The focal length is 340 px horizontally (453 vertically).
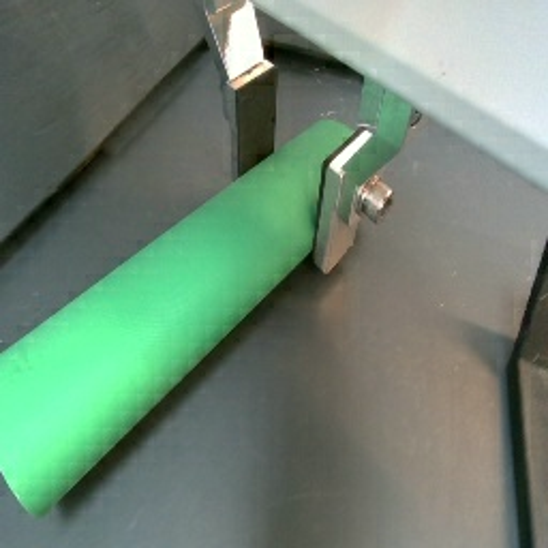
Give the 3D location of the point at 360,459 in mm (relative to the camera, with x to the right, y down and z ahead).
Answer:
(30, 44, 108)

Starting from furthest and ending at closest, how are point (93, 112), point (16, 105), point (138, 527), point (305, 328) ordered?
point (93, 112), point (16, 105), point (305, 328), point (138, 527)

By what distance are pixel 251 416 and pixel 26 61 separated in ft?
0.548

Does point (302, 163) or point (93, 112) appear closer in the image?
point (302, 163)

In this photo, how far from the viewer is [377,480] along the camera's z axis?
104 mm

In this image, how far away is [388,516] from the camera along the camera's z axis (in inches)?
3.91

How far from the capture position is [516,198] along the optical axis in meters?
0.174

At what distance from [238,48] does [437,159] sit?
0.122m

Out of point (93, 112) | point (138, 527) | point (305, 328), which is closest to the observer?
point (138, 527)

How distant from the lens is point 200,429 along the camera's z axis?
0.112 meters

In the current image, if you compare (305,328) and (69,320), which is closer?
(69,320)

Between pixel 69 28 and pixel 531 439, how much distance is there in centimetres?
24.7

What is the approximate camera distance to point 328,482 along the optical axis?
0.341ft

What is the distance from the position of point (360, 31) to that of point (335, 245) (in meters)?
0.080

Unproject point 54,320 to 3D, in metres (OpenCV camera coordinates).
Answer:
(-0.071, 0.011, 0.110)

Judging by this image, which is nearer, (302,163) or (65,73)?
(302,163)

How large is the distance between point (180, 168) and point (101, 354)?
10.1cm

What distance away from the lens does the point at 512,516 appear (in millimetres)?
100

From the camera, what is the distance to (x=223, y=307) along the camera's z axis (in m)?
0.125

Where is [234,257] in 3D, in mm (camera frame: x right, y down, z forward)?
(-13, -5, 127)

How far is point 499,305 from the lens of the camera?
0.139 meters

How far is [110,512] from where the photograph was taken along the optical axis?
99mm

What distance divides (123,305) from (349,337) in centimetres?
8.3
